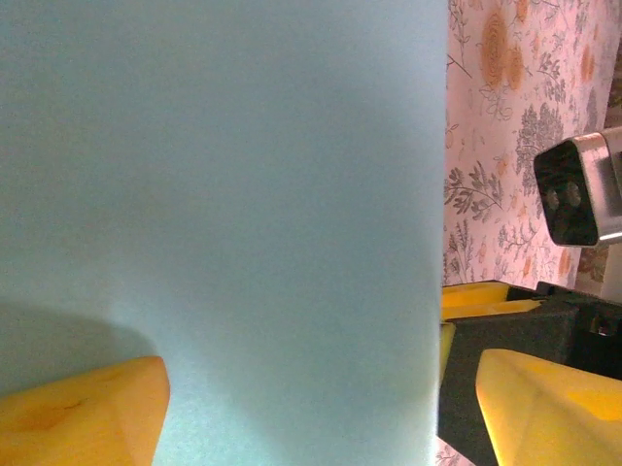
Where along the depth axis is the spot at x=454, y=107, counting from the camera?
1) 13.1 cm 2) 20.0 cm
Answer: 2)
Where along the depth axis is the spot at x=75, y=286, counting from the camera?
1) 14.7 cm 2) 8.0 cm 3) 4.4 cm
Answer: 2)
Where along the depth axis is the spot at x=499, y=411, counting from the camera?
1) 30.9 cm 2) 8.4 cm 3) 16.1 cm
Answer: 2)
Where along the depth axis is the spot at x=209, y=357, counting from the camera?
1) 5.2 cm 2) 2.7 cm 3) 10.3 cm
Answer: 3)
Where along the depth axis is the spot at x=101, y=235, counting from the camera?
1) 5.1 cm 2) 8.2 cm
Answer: 2)
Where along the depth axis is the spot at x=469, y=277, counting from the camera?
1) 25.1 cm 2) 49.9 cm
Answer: 1)
